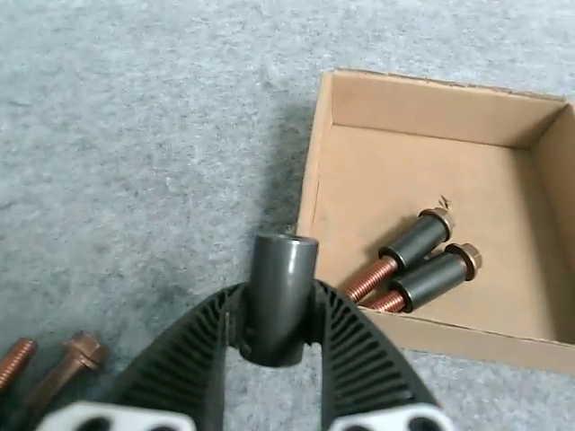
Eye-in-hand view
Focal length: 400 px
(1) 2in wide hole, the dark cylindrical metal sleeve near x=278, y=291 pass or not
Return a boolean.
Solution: True
